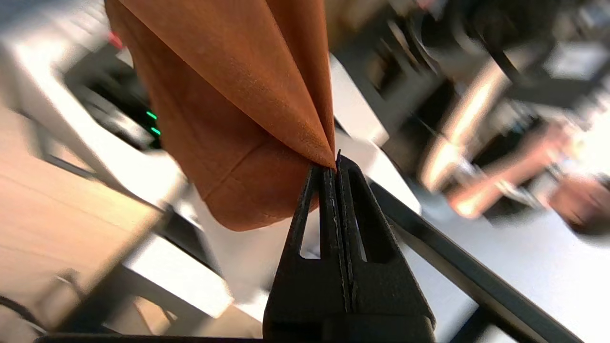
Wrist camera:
From the lens, pixel (115,235) is about 115.0cm away.
From the lens, pixel (52,184) is about 97.0cm away.
From the lens, pixel (310,141) is about 13.0cm away.
From the lens, pixel (85,251) is about 112.2cm away.
From the lens, pixel (67,183) is about 99.5cm away.
From the lens, pixel (57,255) is about 108.1cm away.
From where the picture was taken, pixel (76,319) is about 41.4cm away.
